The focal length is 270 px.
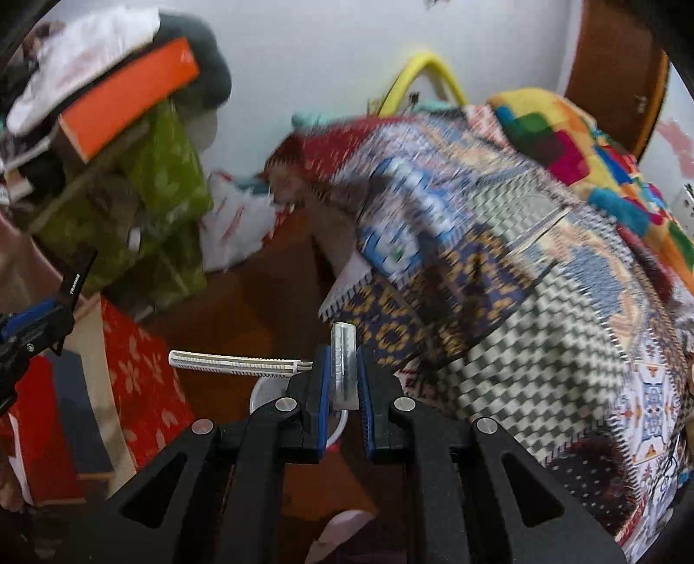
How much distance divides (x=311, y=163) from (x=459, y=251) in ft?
0.900

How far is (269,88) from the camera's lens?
76.5 centimetres

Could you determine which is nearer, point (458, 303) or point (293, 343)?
point (458, 303)

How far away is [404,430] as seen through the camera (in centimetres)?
6.9

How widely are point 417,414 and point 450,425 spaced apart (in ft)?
0.036

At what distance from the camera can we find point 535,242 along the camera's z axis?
29.2 centimetres

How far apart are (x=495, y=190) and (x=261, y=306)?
2.252 ft

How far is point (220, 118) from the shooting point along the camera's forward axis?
0.767 m

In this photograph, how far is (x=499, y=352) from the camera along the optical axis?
251 millimetres

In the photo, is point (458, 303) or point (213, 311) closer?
point (458, 303)

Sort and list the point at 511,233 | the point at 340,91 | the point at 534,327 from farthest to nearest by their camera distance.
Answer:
the point at 340,91
the point at 511,233
the point at 534,327

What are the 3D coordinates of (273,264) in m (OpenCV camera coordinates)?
(-0.216, -0.073, 0.870)

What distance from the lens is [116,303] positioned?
65.4 centimetres

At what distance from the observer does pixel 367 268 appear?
325 mm

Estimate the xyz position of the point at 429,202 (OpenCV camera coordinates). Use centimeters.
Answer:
(10.4, -9.6, 28.3)

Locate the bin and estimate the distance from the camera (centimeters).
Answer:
(260,393), 49.2 centimeters

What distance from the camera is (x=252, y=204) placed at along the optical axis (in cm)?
78.5

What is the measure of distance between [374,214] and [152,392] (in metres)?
0.598
